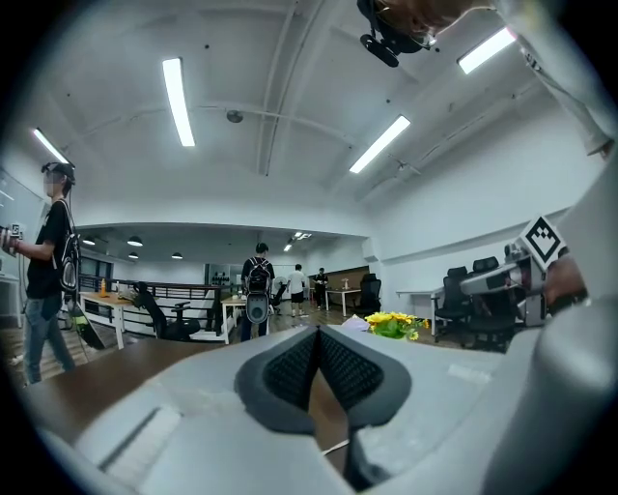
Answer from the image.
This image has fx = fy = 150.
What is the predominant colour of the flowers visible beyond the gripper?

Yellow

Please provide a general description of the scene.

The photo shows a spacious indoor room with white walls, a pale ceiling and long bright light fixtures, seen through a wide-angle lens. Several people are standing in the room, some of them wearing gear on their backs, among desks and dark office chairs. A gripper with dark, textured jaws occupies the foreground, with a bunch of flowers just beyond it.

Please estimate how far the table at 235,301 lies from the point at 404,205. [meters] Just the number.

3.81

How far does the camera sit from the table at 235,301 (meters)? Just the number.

2.29

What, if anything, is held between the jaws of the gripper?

Nothing appears to be held.

